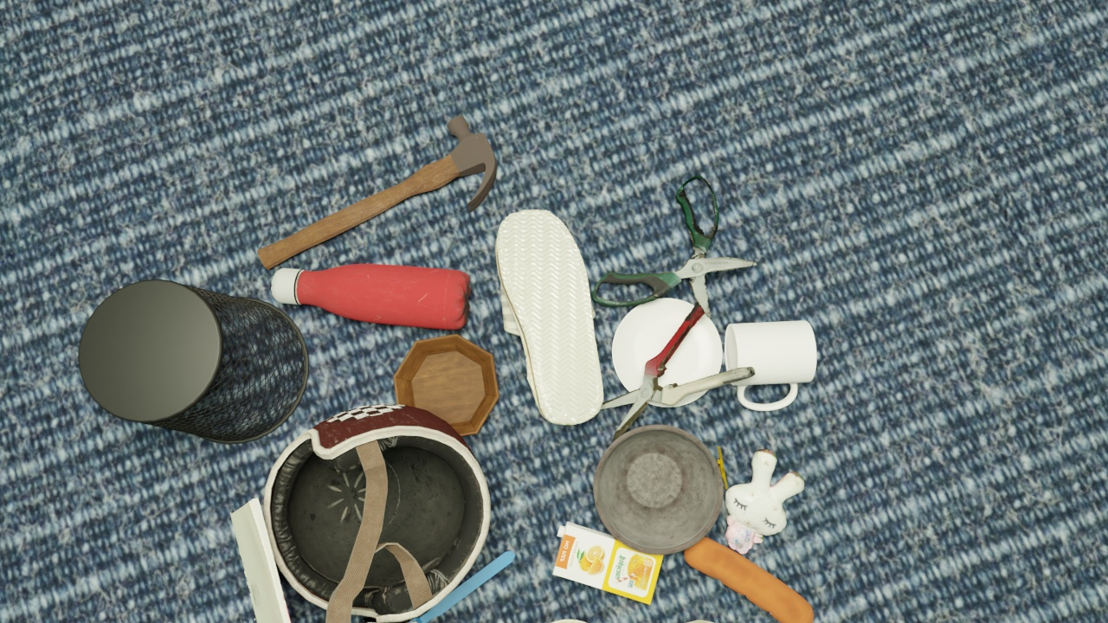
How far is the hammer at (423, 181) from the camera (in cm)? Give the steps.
Edges: (267, 268), (470, 131)
Actual size parallel to the image plane ≈ 31.2 cm
Size in the image = √((470 − 267)² + (268 − 131)²) = 245 px
Focal length ≈ 790 px
Distance from the camera = focal length × actual size ÷ size in the image = 790 × 31.2 ÷ 245 = 100.6 cm
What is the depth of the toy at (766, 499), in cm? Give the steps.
Edges: (791, 471), (733, 550)
Actual size parallel to the image plane ≈ 11.5 cm
Size in the image = √((791 − 733)² + (550 − 471)²) = 98 px
Distance from the camera = focal length × actual size ÷ size in the image = 790 × 11.5 ÷ 98 = 92.7 cm
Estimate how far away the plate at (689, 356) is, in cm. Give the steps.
Edges: (611, 344), (722, 344)
Actual size parallel to the image plane ≈ 13.6 cm
Size in the image = 722 − 611 = 111 px
Distance from the camera = focal length × actual size ÷ size in the image = 790 × 13.6 ÷ 111 = 96.8 cm
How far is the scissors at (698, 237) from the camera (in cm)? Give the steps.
Edges: (707, 180), (601, 304)
Actual size parallel to the image plane ≈ 20.3 cm
Size in the image = √((707 − 601)² + (304 − 180)²) = 163 px
Distance from the camera = focal length × actual size ÷ size in the image = 790 × 20.3 ÷ 163 = 98.4 cm
